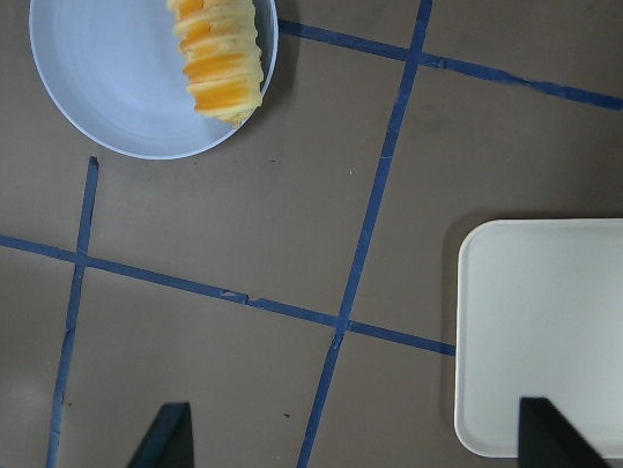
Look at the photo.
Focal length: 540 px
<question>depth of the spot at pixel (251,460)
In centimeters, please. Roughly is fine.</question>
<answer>Estimated at 52 centimeters.</answer>
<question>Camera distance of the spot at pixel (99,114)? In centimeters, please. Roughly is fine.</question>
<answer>Somewhere near 45 centimeters.</answer>
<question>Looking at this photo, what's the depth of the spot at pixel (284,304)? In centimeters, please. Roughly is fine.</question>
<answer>The spot at pixel (284,304) sits about 48 centimeters away.</answer>
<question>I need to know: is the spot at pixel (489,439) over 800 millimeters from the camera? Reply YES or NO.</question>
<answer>NO</answer>
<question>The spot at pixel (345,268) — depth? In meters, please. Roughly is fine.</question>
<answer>0.47 meters from the camera.</answer>
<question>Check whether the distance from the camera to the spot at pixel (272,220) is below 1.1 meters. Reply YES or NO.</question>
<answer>YES</answer>
